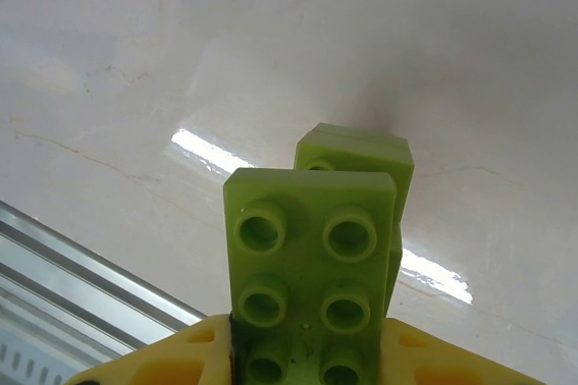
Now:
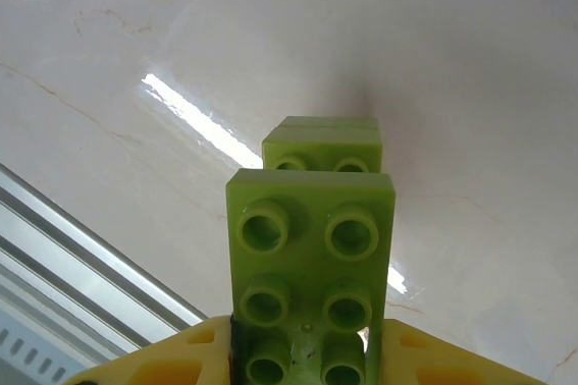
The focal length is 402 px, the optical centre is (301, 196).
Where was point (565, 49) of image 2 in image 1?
out of view
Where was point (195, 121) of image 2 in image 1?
[202, 149]
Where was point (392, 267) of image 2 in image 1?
[422, 255]
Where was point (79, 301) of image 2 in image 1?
[131, 345]
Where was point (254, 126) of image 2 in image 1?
[256, 142]
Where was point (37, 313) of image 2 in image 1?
[96, 362]
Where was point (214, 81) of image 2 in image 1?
[211, 108]
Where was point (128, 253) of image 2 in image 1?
[166, 288]
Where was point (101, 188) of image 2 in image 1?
[131, 231]
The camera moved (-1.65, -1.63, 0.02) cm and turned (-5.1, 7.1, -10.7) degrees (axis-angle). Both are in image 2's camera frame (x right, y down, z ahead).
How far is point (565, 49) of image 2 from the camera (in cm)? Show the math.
Match in image 1: out of view, so can't triangulate
Estimated depth ~ 15.5 cm
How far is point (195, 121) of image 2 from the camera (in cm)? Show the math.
Match in image 1: (202, 149)
Lens distortion: small
With the camera's turn undone = (202, 149) rotated by (5.1, -7.1, 10.7) degrees = (160, 86)
Shift in x = 160 - 195 = -35 px
Pixels from centre = 160 - 301 = -141 px
Depth = (focal length * move right - pixels from centre * move ahead) / shift = (402 * (-1.65) - (-141) * 0.02) / (-35) = (-663.3 - (-2.82)) / (-35) = -660.48 / (-35) = 18.9 cm
